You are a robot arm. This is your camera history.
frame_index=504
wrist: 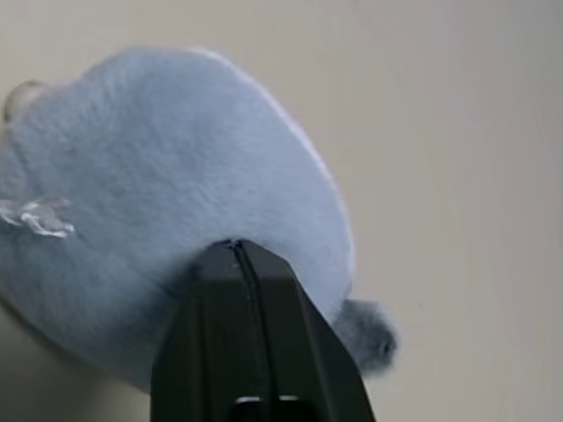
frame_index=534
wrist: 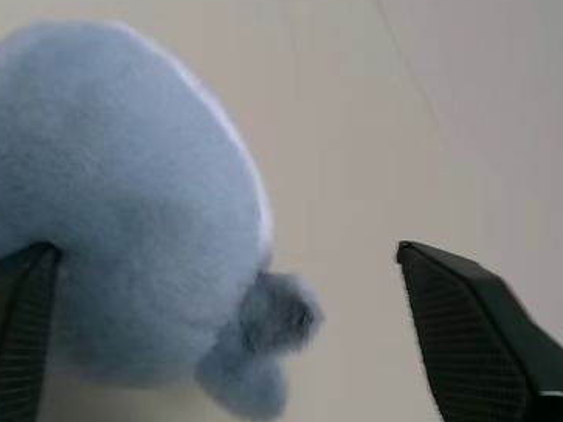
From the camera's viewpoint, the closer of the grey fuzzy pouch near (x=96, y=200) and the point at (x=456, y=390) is the point at (x=456, y=390).
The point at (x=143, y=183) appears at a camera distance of 13 cm.
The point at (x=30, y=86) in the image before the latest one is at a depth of 15 cm.
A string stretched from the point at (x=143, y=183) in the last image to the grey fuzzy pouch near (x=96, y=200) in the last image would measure 1 cm.
